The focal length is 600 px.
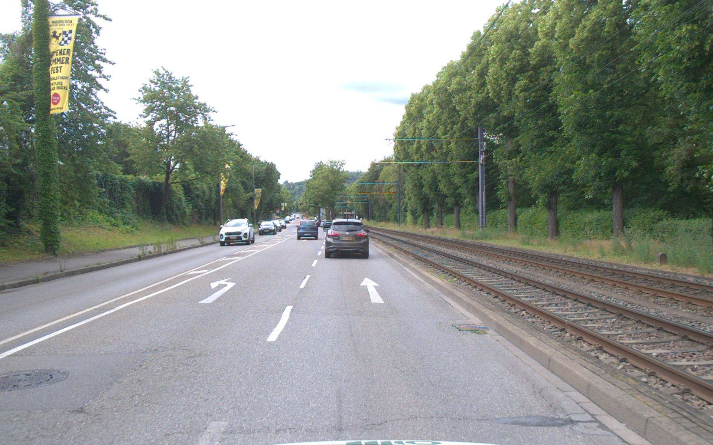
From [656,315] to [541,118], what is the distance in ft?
86.7

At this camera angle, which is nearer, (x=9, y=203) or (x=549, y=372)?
(x=549, y=372)

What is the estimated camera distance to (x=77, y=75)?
25067mm

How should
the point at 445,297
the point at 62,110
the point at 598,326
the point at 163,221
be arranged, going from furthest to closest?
1. the point at 163,221
2. the point at 62,110
3. the point at 445,297
4. the point at 598,326

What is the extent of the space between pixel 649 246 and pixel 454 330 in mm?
15840

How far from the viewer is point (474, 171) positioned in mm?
49979

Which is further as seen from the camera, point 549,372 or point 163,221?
point 163,221

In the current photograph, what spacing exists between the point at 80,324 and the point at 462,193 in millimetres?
44200

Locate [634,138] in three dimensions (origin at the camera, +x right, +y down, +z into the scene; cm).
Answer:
(1162, -328, 2563)

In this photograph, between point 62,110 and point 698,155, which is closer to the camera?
point 62,110

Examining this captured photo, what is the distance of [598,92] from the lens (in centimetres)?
2658

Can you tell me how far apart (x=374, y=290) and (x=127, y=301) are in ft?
16.6

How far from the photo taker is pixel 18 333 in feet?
27.5

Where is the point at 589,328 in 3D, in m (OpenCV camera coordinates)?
(3.17, 1.46, 8.38)

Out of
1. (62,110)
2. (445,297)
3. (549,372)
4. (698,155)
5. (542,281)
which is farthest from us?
(698,155)

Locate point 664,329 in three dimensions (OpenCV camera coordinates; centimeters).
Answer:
(455, 159, 902)

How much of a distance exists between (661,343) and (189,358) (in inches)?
250

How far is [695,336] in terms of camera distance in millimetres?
8409

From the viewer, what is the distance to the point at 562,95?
2807 cm

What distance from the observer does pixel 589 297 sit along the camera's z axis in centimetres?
1202

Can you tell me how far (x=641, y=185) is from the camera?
32.1 metres

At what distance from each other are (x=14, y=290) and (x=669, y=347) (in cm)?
1408

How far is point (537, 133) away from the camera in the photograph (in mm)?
34030
